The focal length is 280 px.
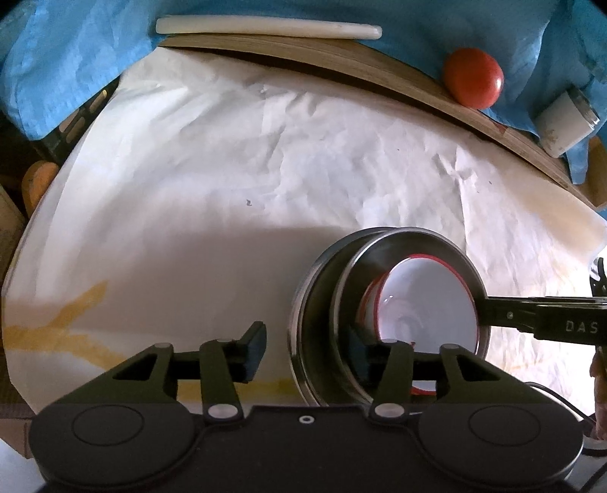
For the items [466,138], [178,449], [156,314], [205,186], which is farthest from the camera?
[466,138]

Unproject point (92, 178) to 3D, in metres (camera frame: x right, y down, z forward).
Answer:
(-0.176, -0.068, 0.176)

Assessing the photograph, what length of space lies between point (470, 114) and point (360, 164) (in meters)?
0.14

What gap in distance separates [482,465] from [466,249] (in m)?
0.26

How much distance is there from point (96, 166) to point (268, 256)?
0.552ft

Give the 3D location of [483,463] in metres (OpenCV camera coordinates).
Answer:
(0.033, 0.037, 0.035)

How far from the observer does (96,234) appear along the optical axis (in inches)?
6.92

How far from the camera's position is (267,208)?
21.9 centimetres

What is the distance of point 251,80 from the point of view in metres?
0.25

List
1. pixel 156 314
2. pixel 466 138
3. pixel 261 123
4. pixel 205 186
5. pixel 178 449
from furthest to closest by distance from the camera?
pixel 466 138 > pixel 261 123 > pixel 205 186 > pixel 156 314 > pixel 178 449

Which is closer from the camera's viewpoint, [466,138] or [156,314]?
[156,314]

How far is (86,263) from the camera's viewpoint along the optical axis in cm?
16.7

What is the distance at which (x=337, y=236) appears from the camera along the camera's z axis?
0.23m

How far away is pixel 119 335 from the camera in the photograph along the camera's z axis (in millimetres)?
164

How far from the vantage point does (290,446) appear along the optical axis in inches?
1.82

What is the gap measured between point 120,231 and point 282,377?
16.3cm

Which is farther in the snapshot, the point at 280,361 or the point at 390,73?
the point at 390,73

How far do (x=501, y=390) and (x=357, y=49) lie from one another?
0.29 metres

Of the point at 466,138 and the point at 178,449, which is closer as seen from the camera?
the point at 178,449

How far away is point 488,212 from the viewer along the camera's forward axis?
284 mm

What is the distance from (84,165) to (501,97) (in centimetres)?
45.6

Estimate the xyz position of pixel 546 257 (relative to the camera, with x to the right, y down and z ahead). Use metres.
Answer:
(0.339, -0.006, 0.297)

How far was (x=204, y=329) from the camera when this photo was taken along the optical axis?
7.21 inches
